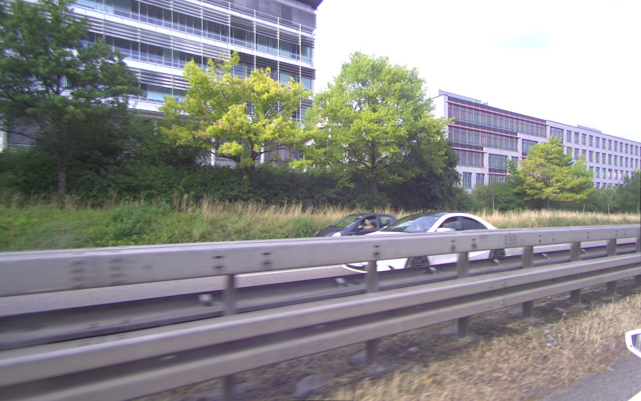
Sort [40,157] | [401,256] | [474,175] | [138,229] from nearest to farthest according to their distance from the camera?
[401,256] < [138,229] < [40,157] < [474,175]

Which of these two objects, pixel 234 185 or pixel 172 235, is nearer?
pixel 172 235

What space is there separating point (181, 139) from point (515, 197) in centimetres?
4078

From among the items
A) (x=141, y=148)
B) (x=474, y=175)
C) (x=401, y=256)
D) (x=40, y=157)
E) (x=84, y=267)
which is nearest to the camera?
(x=401, y=256)

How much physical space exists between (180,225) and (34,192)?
9.30 m

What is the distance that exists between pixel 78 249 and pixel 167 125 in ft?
44.9

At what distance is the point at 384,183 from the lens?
3215cm

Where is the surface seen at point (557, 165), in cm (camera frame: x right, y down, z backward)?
(2833, -435, -3974)

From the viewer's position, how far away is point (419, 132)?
2416 centimetres

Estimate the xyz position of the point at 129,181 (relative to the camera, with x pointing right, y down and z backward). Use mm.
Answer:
(-11487, -1226, -19551)

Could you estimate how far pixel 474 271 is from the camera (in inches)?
156

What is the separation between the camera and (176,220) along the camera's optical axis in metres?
14.6

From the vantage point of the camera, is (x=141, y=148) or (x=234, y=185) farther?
(x=141, y=148)

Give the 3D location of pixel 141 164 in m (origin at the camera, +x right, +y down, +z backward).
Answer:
(-11.54, -2.37, -20.90)

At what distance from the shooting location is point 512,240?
3.88 m

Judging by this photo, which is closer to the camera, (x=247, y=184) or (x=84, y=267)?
(x=84, y=267)

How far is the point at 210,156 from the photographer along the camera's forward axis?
1297 inches

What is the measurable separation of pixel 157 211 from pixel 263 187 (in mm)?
8379

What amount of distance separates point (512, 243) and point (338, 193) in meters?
21.2

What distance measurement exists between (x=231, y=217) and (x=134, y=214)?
4.18m

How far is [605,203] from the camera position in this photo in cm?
5694

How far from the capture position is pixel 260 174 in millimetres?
24127

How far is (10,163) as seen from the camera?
672 inches
